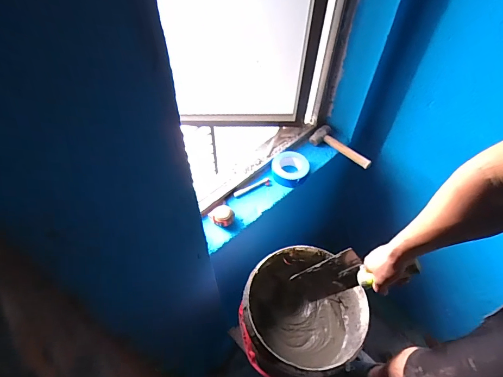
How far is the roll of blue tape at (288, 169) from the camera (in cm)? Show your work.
Edge pixels: (271, 168), (310, 168)
True span across the view ≈ 14.2 cm
Span in the image = 310 - 271 = 39 px
Focal length ≈ 330 px
Distance from the camera = focal length * true span / span in the image = 330 * 14.2 / 39 = 120.2 cm
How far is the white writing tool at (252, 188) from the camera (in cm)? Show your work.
Edge pixels: (233, 194), (270, 180)
True span across the view ≈ 14.1 cm
Span in the image = sqrt((270 - 233)^2 + (194 - 180)^2) = 40 px
Distance from the camera = focal length * true span / span in the image = 330 * 14.1 / 40 = 116.3 cm
